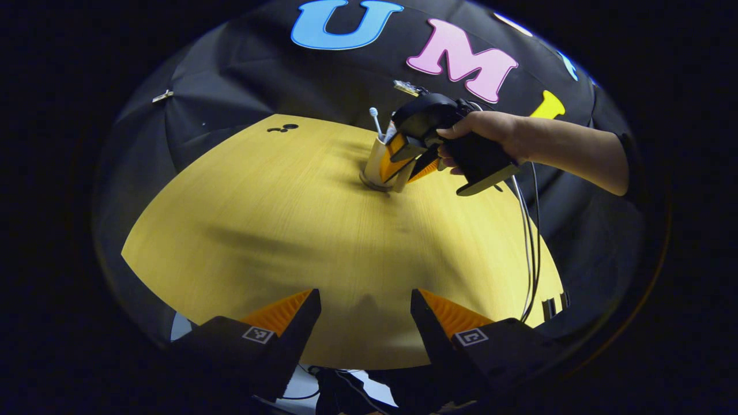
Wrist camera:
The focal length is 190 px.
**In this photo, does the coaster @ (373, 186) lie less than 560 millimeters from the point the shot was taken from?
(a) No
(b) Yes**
b

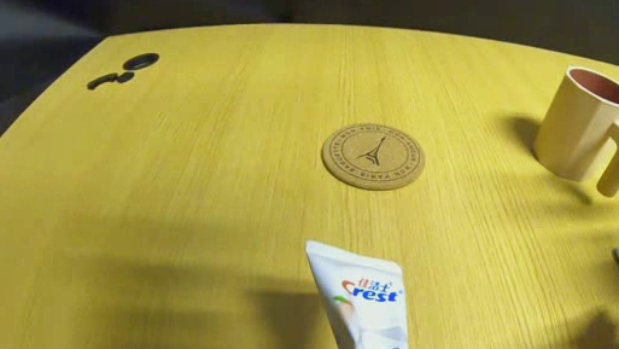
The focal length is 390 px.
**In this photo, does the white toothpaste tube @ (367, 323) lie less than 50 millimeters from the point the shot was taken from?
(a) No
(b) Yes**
a

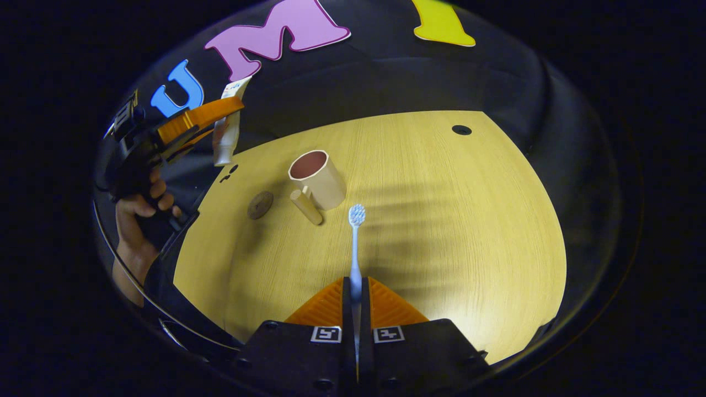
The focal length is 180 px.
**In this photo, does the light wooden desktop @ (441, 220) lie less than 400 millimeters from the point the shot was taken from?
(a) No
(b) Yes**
b

